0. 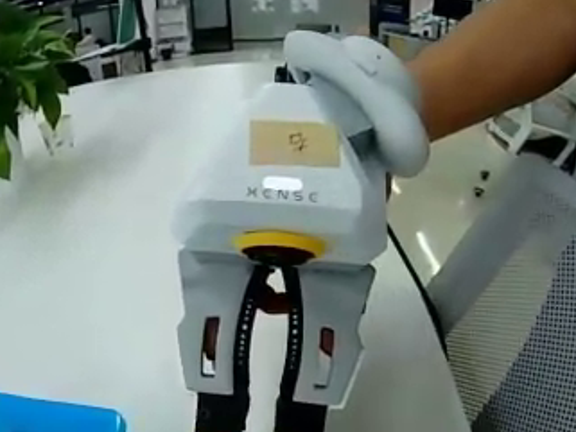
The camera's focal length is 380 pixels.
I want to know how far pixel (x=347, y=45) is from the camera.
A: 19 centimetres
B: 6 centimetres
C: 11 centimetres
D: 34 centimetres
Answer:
C
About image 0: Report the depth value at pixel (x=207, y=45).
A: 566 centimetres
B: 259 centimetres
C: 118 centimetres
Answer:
A
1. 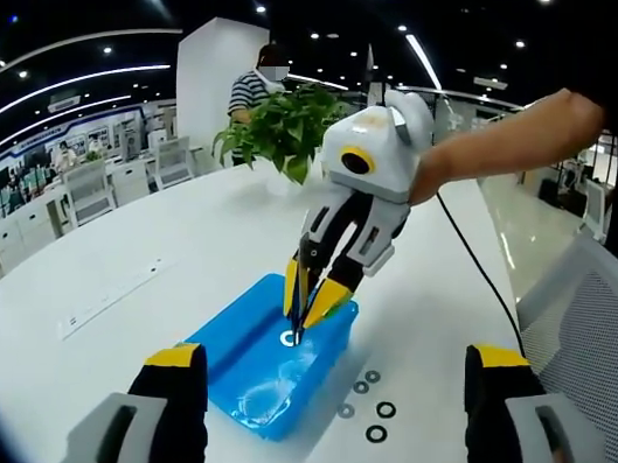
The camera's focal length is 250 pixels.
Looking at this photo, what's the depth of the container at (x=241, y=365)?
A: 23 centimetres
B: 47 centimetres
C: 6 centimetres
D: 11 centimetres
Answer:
A
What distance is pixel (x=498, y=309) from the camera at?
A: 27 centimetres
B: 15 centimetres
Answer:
A
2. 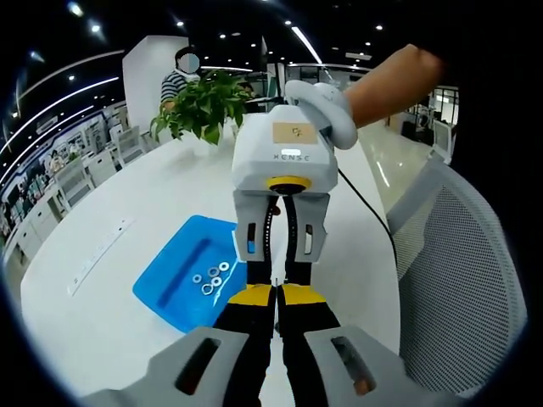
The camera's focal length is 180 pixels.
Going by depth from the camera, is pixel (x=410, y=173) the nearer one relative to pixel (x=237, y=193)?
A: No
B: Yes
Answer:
A
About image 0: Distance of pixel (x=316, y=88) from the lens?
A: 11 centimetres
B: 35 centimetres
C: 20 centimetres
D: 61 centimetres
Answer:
A
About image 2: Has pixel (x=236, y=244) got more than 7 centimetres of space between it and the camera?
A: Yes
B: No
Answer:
A
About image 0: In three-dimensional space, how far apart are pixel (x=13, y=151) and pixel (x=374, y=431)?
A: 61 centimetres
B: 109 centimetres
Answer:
A
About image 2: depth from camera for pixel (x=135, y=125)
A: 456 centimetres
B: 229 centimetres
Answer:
B
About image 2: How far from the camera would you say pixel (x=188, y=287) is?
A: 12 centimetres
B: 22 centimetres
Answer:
B
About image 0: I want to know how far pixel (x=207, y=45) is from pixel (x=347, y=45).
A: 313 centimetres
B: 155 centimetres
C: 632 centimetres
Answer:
C
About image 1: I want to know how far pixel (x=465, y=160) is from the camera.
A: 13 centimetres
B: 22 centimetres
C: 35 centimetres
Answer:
B
